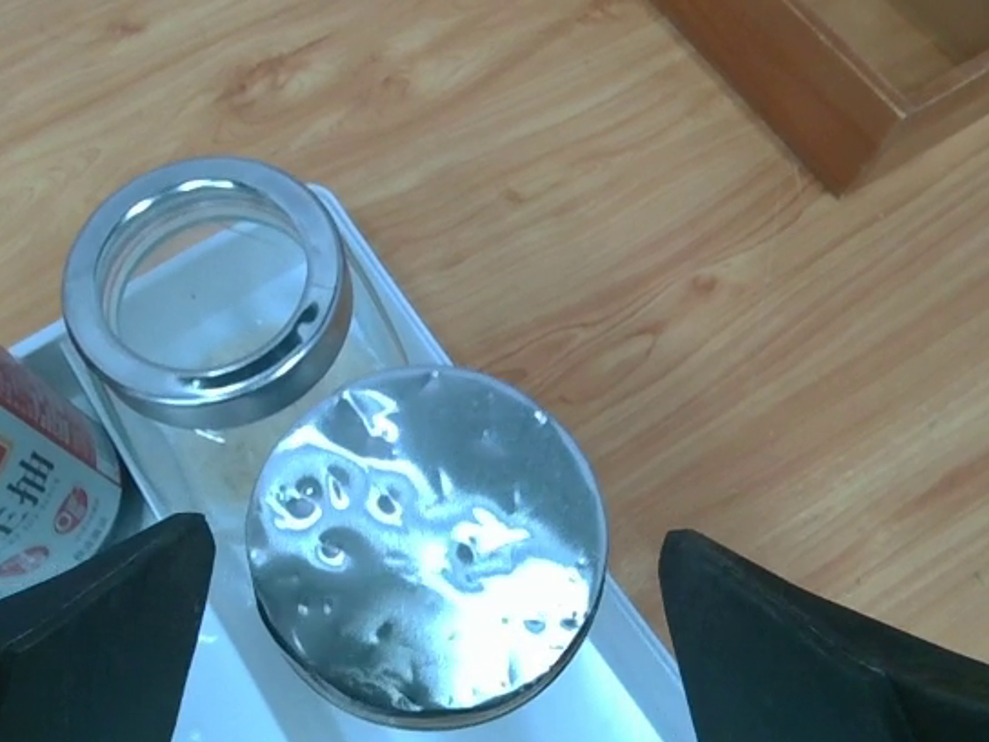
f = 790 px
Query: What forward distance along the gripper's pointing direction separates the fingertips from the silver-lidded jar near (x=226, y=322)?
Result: 14.2 centimeters
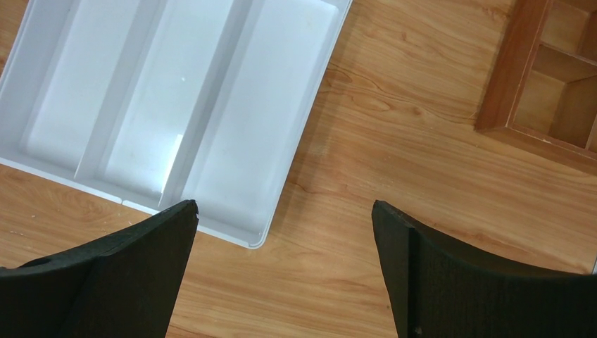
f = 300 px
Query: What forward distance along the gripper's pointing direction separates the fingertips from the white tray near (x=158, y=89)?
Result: 18.0 centimeters
